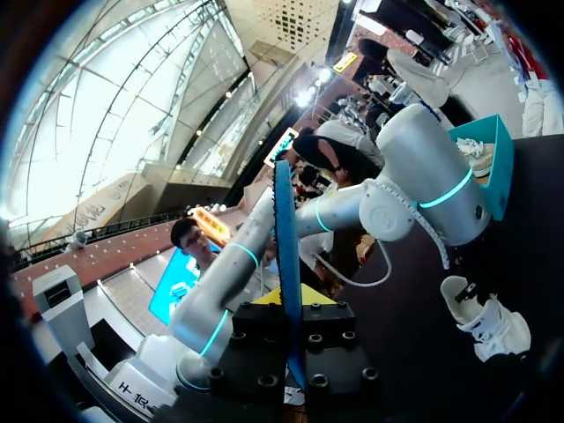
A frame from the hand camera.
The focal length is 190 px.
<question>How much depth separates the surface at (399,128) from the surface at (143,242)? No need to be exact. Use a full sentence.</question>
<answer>From the viewpoint, the surface at (143,242) is farther than the surface at (399,128) by approximately 2.5 m.</answer>
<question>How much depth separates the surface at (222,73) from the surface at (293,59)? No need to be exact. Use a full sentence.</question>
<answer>From the viewpoint, the surface at (293,59) is farther than the surface at (222,73) by approximately 0.7 m.</answer>
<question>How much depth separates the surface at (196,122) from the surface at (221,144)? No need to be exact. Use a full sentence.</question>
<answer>From the viewpoint, the surface at (221,144) is farther than the surface at (196,122) by approximately 1.4 m.</answer>
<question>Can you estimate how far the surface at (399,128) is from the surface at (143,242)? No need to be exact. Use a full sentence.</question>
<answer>The surface at (143,242) and the surface at (399,128) are 4.0 m apart.</answer>
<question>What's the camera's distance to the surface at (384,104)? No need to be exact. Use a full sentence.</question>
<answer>By my estimate, the surface at (384,104) is 4.1 m from the camera.</answer>
